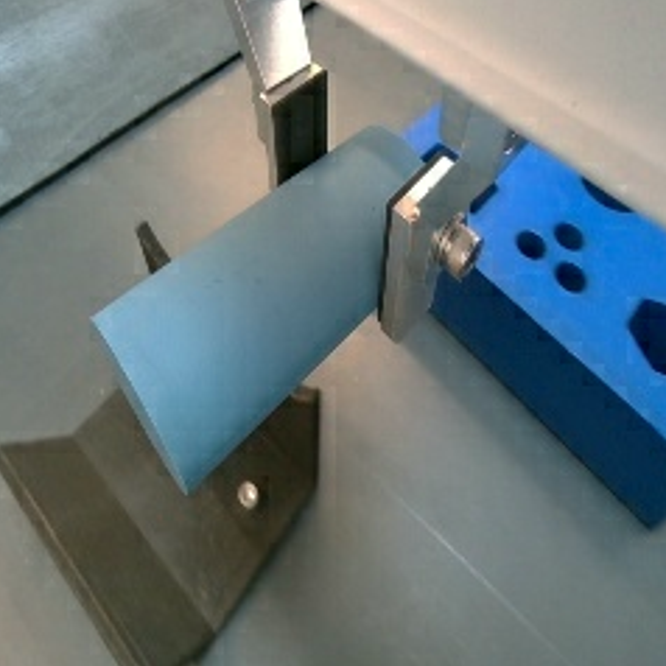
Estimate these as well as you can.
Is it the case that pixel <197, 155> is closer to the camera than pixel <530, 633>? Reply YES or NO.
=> NO
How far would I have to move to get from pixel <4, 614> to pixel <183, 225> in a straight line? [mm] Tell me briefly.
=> About 211 millimeters apart.
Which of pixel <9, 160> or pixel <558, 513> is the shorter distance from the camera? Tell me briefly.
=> Should be pixel <558, 513>.
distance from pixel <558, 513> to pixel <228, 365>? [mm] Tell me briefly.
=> Estimated: 213 millimeters.
